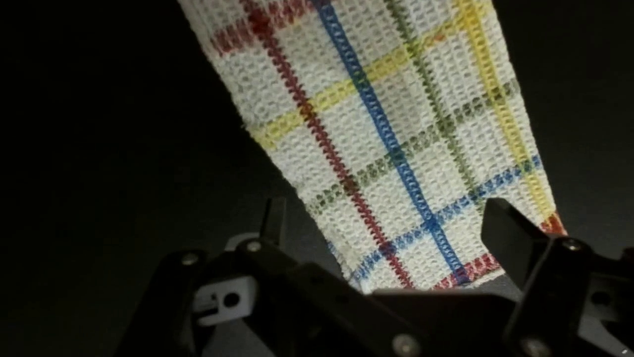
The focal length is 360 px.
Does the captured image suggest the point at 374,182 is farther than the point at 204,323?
Yes

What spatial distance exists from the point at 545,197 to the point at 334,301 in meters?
0.17

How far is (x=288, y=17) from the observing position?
0.16 metres

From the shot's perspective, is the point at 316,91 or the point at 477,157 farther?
the point at 477,157

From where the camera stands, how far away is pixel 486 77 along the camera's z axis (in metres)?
0.18

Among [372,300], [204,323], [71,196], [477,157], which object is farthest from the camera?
[477,157]

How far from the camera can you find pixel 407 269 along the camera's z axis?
0.20 metres

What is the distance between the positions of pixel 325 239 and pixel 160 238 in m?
0.08

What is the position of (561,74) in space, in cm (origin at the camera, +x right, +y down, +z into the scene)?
(12.8, -5.6, 19.3)

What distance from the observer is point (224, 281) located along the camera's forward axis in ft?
0.36

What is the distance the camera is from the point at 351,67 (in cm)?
17.1

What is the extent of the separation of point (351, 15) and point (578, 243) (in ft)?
0.41

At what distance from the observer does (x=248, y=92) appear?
0.16 meters

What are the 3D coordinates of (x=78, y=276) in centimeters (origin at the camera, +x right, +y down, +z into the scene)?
(-11.7, 4.7, 17.7)

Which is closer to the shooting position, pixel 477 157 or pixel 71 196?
pixel 71 196

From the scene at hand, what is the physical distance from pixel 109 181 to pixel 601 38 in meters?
0.26

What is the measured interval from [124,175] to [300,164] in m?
0.08

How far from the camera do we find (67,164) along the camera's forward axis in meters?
0.16

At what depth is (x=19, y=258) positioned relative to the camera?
0.17 metres

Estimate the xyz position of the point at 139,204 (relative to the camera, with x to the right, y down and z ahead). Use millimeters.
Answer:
(-85, 12, 173)

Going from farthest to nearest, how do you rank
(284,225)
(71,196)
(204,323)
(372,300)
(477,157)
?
(477,157) → (71,196) → (284,225) → (204,323) → (372,300)

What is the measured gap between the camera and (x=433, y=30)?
0.17m
